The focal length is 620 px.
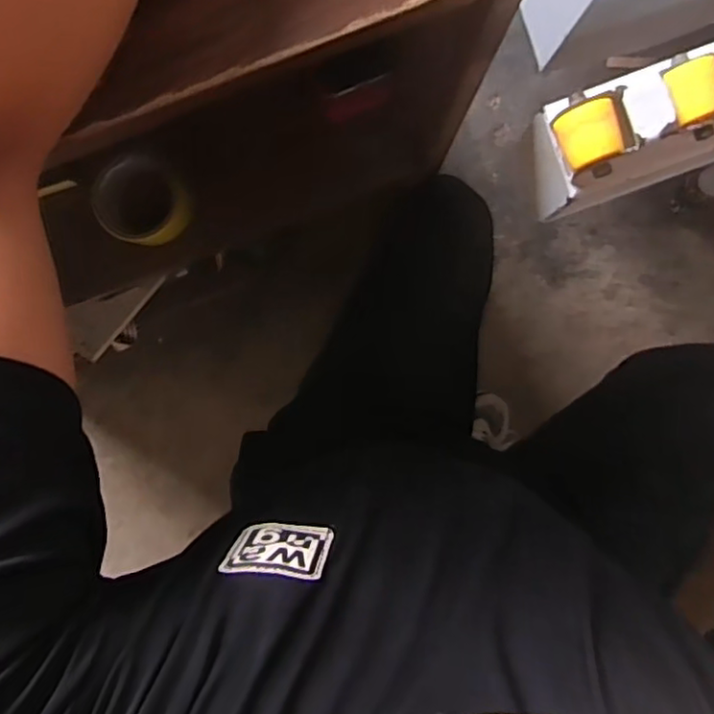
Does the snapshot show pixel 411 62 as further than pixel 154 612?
Yes

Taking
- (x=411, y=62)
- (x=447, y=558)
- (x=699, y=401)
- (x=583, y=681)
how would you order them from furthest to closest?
(x=699, y=401) → (x=411, y=62) → (x=447, y=558) → (x=583, y=681)

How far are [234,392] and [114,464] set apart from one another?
0.27 metres

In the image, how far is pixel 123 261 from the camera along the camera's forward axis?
97.2cm

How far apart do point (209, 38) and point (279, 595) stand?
24.8 cm

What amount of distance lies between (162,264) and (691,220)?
931mm

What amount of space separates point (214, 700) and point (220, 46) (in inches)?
10.65

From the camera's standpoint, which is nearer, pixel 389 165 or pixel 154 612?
pixel 154 612

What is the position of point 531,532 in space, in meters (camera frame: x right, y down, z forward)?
(0.102, 0.103, 0.366)

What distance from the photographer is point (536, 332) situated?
118.7 centimetres

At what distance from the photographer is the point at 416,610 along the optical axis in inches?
10.71

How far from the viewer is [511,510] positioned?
39.4cm

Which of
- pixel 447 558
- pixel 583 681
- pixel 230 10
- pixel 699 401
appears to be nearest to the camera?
pixel 583 681

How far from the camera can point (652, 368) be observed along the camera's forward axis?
2.544ft

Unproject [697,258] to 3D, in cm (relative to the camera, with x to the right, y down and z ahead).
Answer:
(61.9, -17.9, 113.6)

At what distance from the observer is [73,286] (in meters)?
0.94

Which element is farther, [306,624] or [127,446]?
[127,446]

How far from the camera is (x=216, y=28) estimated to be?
282 mm

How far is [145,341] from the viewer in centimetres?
117.1

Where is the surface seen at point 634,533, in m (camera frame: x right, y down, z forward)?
(0.314, 0.199, 0.706)

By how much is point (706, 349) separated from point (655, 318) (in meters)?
0.49

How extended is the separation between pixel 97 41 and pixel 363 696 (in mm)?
275

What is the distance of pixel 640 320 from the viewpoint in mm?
1203
